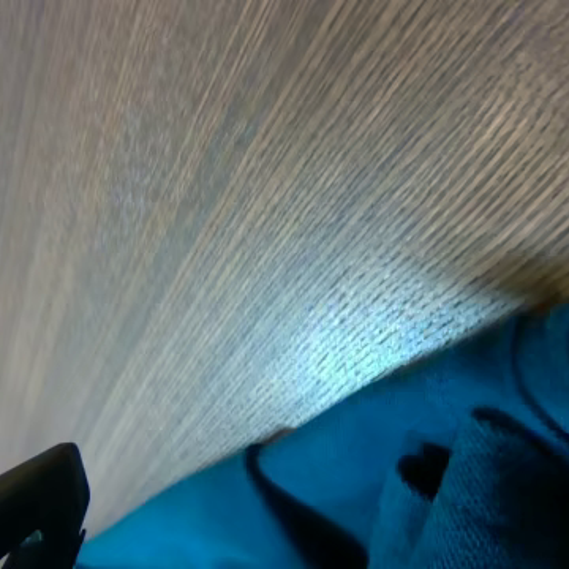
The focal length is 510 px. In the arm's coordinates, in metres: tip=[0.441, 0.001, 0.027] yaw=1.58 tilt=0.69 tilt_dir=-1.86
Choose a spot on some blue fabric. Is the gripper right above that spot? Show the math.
Blue fabric: at (419, 479)
Spot straight below the gripper: (426, 410)
Gap right in the picture ≈ 0.001 m
Gap up in the picture ≈ -0.016 m
Picture right, in the arm's axes = (cos(yaw), sin(yaw)) = (cos(1.58), sin(1.58)) = (-0.009, 1.000)
Picture up, in the arm's axes = (-sin(yaw), cos(yaw)) = (-1.000, -0.009)
Move = gap right × picture right + gap up × picture up = 0.001 × (-0.009, 1.000) + (-0.016) × (-1.000, -0.009) = (0.016, 0.001) m
New position = tip + move = (0.441, 0.001) + (0.016, 0.001) = (0.457, 0.002) m
Length of the move = √(0.016² + 0.001²) = 0.016 m
Lined up (within 0.02 m)? 0.016 < 0.02, so yes
